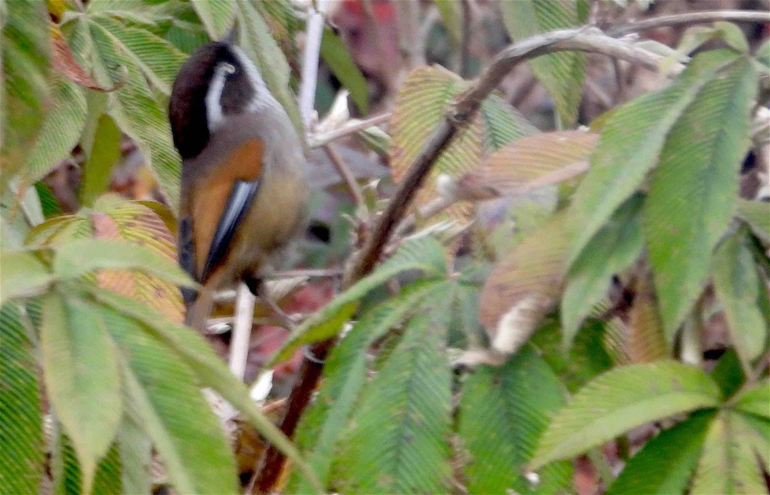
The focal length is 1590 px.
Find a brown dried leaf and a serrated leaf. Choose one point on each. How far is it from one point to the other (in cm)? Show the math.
Brown dried leaf: at (419, 126), depth ≈ 51.3 cm
Serrated leaf: at (699, 187), depth ≈ 40.9 cm
Gap in the image plane ≈ 7.4 cm
Depth gap = 51.3 - 40.9 = 10.4 cm
Distance = √(gap in the image plane² + depth gap²) = √(7.4² + 10.4²) = 12.8 cm
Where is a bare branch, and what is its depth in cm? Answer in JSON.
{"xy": [468, 113], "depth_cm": 45.9}
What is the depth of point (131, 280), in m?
0.51
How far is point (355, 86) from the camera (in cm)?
69.9
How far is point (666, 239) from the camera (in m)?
0.41
